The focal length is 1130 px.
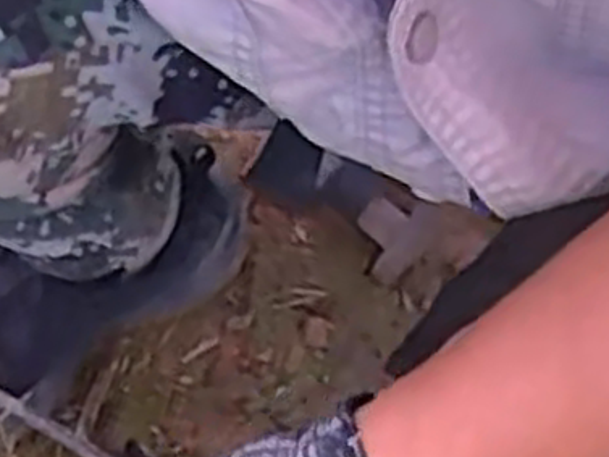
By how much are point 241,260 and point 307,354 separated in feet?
0.256

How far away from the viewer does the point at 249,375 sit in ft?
2.484

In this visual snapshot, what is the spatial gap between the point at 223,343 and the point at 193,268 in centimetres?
5.9

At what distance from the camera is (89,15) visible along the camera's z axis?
0.371 meters

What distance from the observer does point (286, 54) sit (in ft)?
1.103

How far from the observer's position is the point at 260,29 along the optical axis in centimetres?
31.9

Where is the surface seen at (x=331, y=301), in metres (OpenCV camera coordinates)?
(0.017, 0.049, 0.803)

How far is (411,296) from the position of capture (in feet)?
2.679

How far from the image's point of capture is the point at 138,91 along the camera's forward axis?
0.417m

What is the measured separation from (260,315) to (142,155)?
215 mm

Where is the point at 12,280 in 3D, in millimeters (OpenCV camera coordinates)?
(-178, 32, 674)

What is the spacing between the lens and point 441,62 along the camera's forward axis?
1.153 ft

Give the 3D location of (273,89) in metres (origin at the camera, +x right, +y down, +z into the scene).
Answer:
(-0.010, -0.045, 0.365)

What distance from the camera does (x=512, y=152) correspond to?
0.376 meters

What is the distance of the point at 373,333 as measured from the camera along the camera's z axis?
79.5 cm
